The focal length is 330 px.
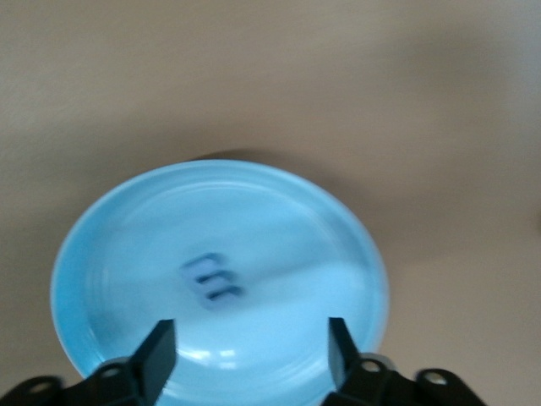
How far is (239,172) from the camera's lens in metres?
0.180

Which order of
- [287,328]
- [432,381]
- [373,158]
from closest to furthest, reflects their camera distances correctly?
[432,381]
[373,158]
[287,328]

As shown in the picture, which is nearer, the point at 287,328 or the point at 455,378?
the point at 455,378

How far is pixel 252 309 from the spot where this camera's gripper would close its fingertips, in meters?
0.061

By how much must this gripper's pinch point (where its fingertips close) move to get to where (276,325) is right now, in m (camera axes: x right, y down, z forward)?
(0.013, 0.021, 0.065)

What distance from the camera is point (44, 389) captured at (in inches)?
3.93

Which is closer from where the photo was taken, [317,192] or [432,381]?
[432,381]

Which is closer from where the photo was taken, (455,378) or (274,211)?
(455,378)

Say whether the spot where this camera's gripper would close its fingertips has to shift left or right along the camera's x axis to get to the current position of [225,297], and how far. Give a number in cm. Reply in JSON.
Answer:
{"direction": "left", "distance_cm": 2.1}

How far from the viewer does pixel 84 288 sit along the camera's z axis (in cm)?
19.9

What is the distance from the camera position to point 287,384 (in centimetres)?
24.0

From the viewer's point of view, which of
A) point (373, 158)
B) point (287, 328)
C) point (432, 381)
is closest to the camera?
point (432, 381)

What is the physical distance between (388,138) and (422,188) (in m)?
0.041

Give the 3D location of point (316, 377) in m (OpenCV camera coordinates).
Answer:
(0.031, 0.123, 0.234)

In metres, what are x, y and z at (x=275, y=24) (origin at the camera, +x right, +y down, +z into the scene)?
(0.001, -0.094, 0.169)

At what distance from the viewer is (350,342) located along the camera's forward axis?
129 millimetres

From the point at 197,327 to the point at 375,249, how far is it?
13.3cm

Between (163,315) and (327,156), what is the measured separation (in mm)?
151

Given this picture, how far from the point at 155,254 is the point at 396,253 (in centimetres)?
15.7

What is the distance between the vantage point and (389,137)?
19.3cm

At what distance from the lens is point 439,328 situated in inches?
9.70

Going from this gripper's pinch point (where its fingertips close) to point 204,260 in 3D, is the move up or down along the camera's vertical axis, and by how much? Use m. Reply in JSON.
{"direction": "up", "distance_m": 0.028}

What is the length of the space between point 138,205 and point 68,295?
6.9cm

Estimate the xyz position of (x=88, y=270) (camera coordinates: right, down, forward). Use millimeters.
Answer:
(-112, 38, 196)

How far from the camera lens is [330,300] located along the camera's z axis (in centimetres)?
22.2

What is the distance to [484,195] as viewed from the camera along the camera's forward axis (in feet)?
0.690

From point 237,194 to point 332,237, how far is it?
65 mm
